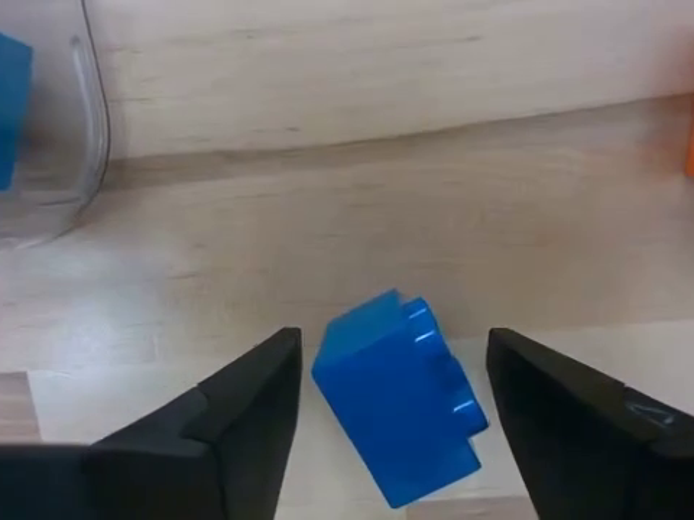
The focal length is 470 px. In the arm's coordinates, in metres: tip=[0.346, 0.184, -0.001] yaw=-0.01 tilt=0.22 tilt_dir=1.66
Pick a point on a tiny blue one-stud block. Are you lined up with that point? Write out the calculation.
Tiny blue one-stud block: at (386, 370)
Going straight down, the gripper lands at: (397, 345)
Gap right in the image ≈ -0.003 m
Gap up in the image ≈ 0.002 m
Image right, in the arm's axes = (cos(yaw), sin(yaw)) = (cos(-0.01), sin(-0.01)) = (1.000, -0.010)
Image up, in the arm's axes = (-sin(yaw), cos(yaw)) = (0.010, 1.000)
Move = gap right · image right + gap up · image up = -0.003 · (1.000, -0.010) + 0.002 · (0.010, 1.000) = (-0.003, 0.002) m
New position = tip + move = (0.346, 0.184) + (-0.003, 0.002) = (0.343, 0.186) m
Length of the move = √((-0.003)² + 0.002²) = 0.004 m
Lined up (within 0.02 m)? 0.004 < 0.02, so yes
